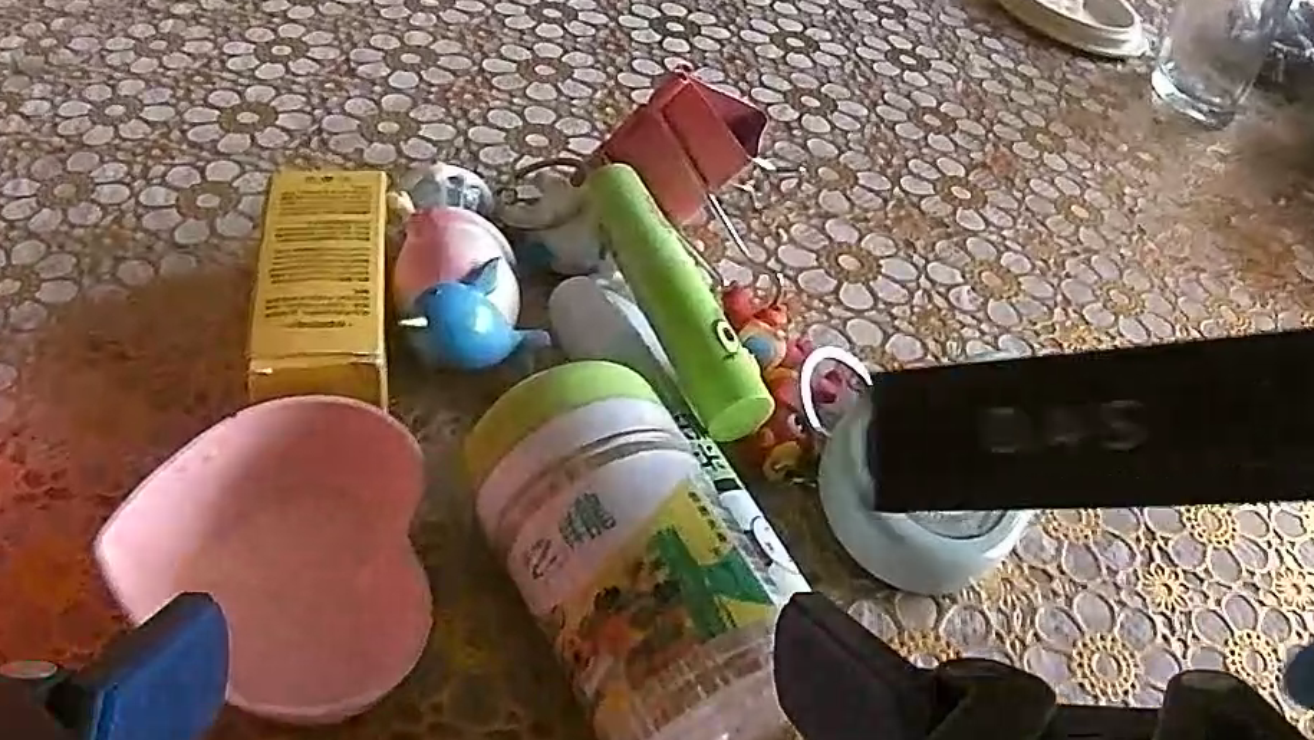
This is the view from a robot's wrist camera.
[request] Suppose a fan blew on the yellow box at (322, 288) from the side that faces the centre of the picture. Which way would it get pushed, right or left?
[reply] Left.
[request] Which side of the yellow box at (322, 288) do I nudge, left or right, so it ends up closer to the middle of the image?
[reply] Left.
